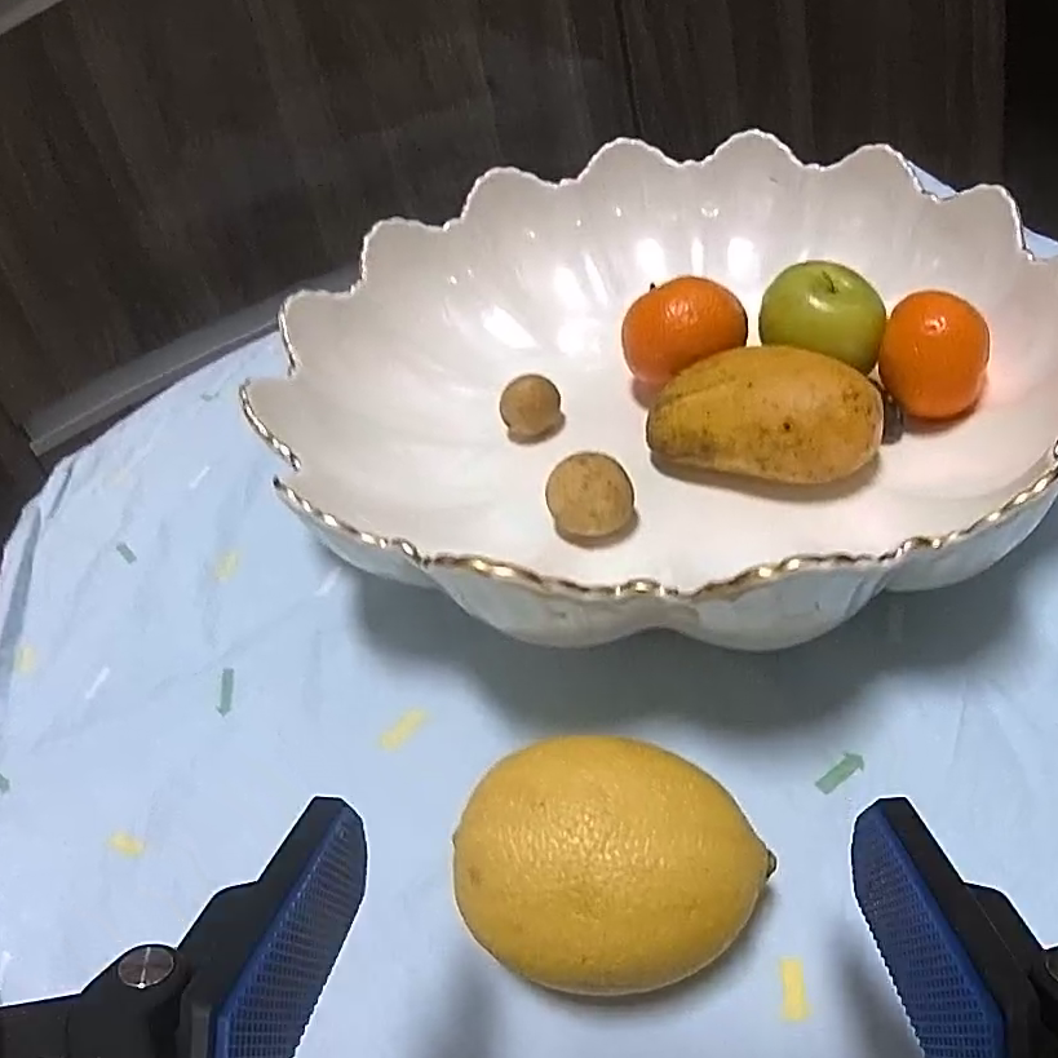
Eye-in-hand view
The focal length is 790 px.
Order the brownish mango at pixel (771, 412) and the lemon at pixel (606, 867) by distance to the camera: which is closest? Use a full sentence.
Of the two, the brownish mango at pixel (771, 412) and the lemon at pixel (606, 867), the one nearest the camera is the lemon.

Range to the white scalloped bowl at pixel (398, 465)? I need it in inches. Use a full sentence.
The white scalloped bowl at pixel (398, 465) is at a depth of 10.4in.

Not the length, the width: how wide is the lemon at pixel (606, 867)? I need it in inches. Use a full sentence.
Width-wise, the lemon at pixel (606, 867) comes in at 2.3in.

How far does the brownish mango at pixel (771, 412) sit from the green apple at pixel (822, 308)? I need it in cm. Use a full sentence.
A straight line from the green apple at pixel (822, 308) to the brownish mango at pixel (771, 412) would be 5.4cm long.

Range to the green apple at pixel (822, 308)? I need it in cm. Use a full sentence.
The camera is separated from the green apple at pixel (822, 308) by 25.1cm.

